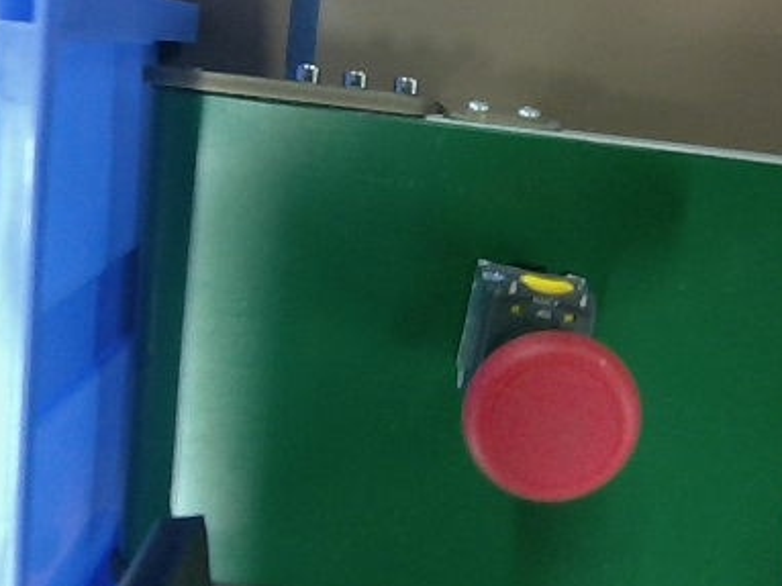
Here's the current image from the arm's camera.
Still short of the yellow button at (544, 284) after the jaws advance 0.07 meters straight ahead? Yes
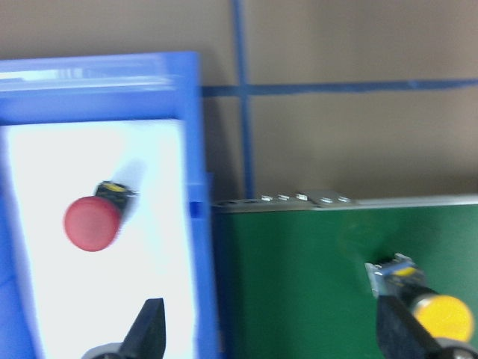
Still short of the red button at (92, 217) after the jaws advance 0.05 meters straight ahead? Yes
